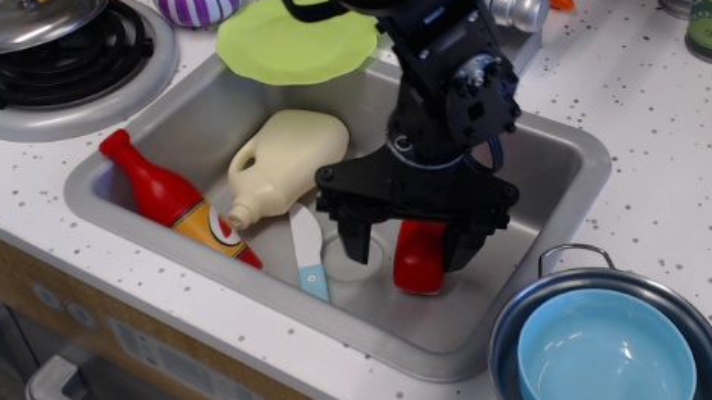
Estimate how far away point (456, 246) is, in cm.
50.7
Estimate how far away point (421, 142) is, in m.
0.411
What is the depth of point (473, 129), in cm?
39.6
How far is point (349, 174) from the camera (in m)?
0.461
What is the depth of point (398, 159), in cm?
41.9
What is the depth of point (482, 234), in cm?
47.6
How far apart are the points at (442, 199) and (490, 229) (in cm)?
3.5
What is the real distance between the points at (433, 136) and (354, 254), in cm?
12.2
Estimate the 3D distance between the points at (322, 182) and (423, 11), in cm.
15.2
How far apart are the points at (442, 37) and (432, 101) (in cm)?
5.8
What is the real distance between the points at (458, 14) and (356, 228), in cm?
17.0
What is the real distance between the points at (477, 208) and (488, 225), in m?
0.010
